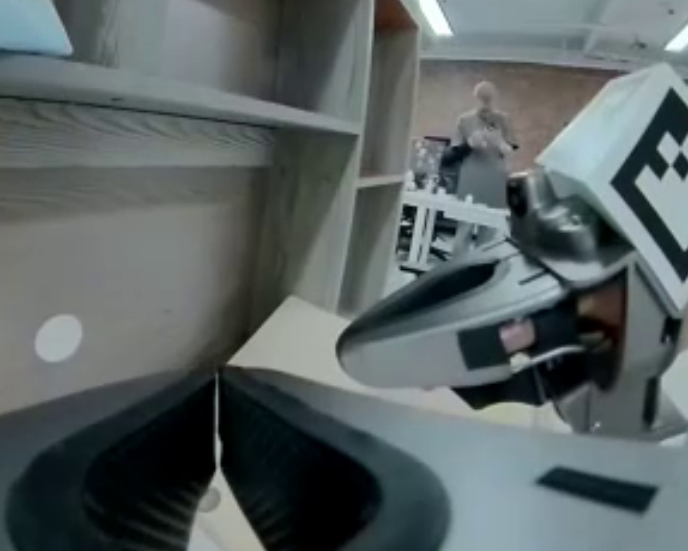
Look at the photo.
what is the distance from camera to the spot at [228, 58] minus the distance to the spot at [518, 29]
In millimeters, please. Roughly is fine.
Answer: roughly -3481 mm
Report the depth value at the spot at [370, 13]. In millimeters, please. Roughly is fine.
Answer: roughly 369 mm
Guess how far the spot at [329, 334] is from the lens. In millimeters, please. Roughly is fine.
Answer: roughly 473 mm
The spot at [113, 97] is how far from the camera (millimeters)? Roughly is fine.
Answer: roughly 151 mm
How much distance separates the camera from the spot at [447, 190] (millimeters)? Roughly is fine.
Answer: roughly 2565 mm
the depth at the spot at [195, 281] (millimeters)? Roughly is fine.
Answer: roughly 424 mm
